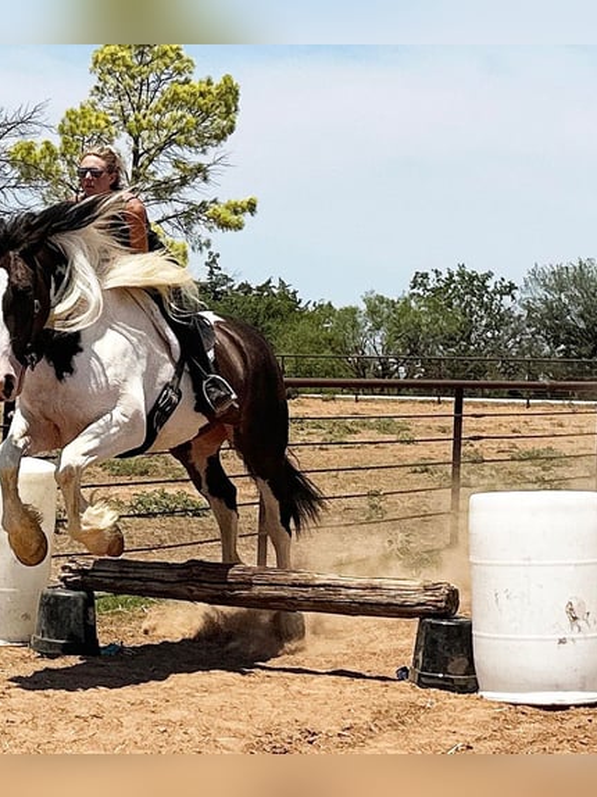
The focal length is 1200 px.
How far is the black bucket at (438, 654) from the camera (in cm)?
490.2
